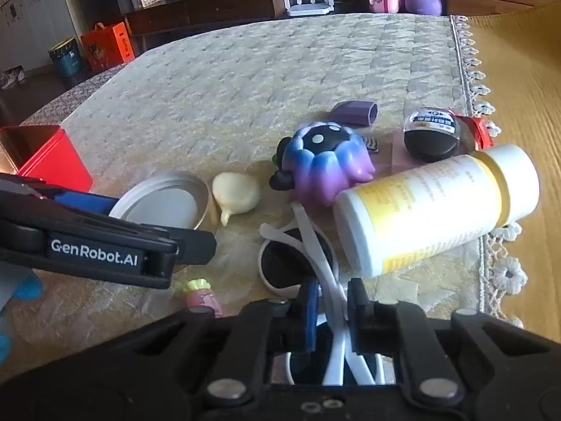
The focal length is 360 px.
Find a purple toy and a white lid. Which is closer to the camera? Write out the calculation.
Purple toy: pixel (323, 160), depth ≈ 18.9 cm
White lid: pixel (520, 173), depth ≈ 16.8 cm
Depths: 16.8 < 18.9
Closer: white lid
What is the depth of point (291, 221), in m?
0.216
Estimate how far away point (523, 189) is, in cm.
16.8
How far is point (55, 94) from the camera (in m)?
1.977
